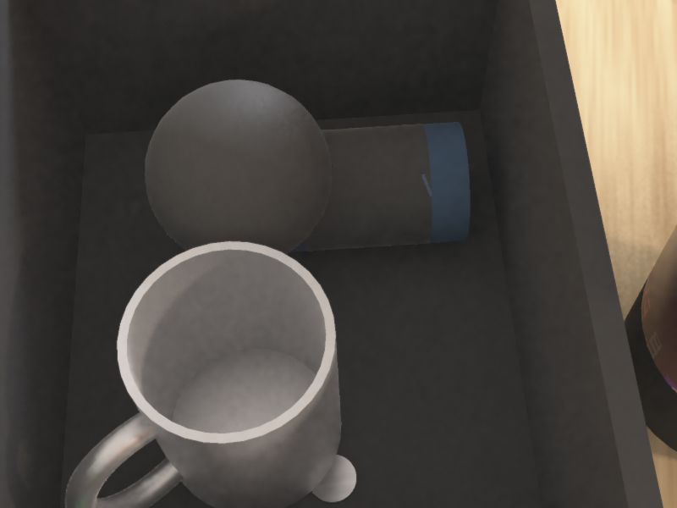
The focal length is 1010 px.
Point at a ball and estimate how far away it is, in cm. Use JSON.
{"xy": [238, 168], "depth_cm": 32.9}
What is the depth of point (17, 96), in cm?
36.3
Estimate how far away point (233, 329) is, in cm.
38.8
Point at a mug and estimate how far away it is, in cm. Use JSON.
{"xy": [223, 375], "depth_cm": 40.1}
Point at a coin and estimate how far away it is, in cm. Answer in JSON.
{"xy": [337, 482], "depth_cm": 38.3}
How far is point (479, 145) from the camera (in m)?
0.46
